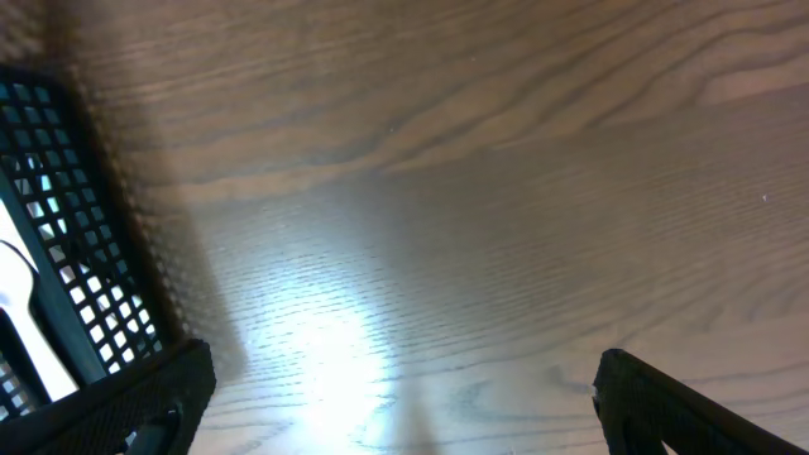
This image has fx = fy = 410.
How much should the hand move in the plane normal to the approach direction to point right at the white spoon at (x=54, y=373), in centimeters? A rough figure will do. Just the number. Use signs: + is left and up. 25, -15
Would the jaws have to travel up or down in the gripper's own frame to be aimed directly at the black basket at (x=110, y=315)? down
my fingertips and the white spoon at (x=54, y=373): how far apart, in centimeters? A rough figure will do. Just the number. 33
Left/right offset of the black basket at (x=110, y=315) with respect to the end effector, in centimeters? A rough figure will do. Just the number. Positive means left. 18
